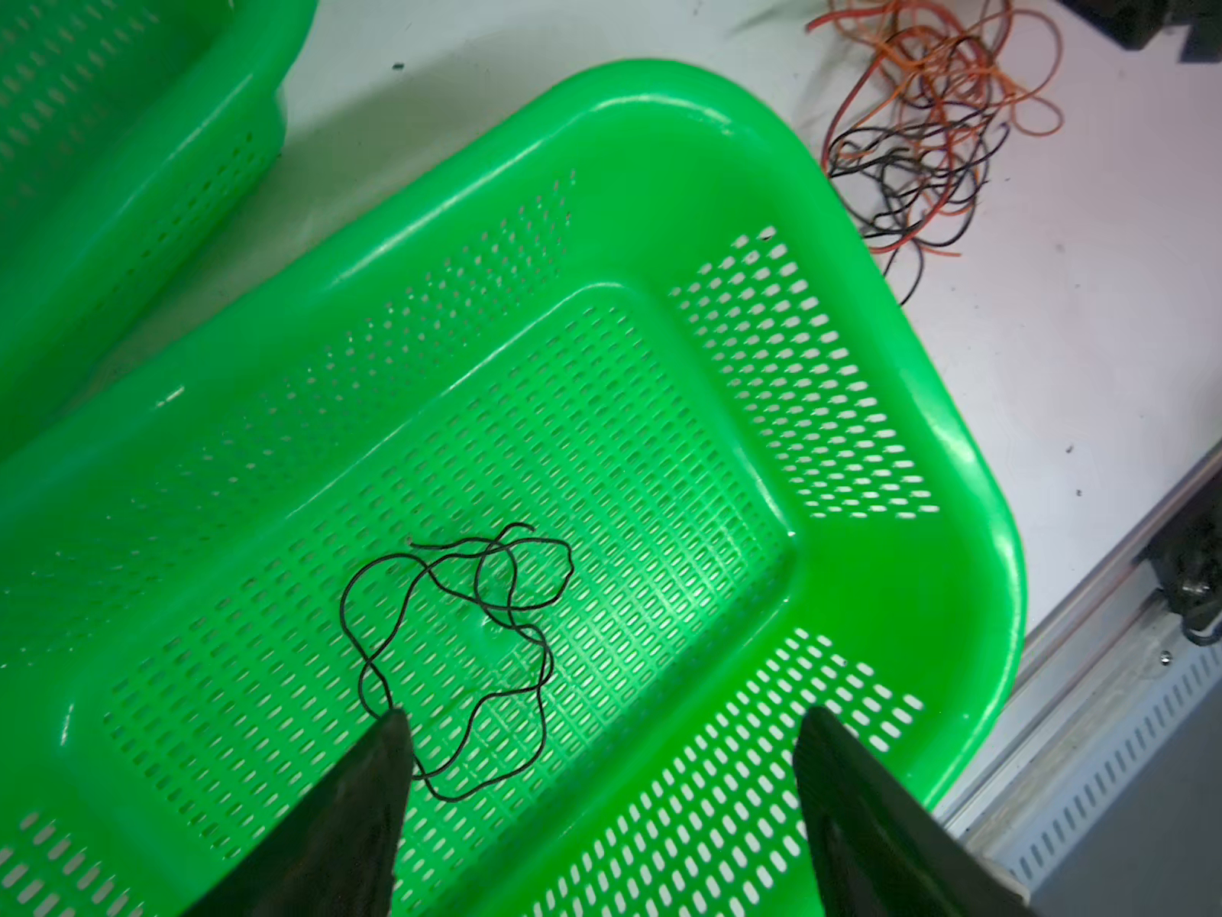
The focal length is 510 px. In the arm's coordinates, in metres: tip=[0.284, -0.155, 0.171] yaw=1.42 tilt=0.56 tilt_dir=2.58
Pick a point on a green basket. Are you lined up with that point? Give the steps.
Green basket: at (603, 345)
Spot straight below the gripper: (522, 580)
Offset right in the picture ~ 0.039 m
Offset up in the picture ~ 0.106 m
Picture right, in the arm's axes = (cos(yaw), sin(yaw)) = (cos(1.42), sin(1.42)) = (0.150, 0.989)
Picture up, in the arm's axes = (-sin(yaw), cos(yaw)) = (-0.989, 0.150)
Move = offset right * picture right + offset up * picture up = 0.039 * (0.150, 0.989) + 0.106 * (-0.989, 0.150) = (-0.099, 0.054) m
New position = tip + move = (0.284, -0.155) + (-0.099, 0.054) = (0.185, -0.101) m
Length of the move = sqrt((-0.099)**2 + 0.054**2) = 0.113 m
Lined up (within 0.02 m)? 0.113 >= 0.02, so no
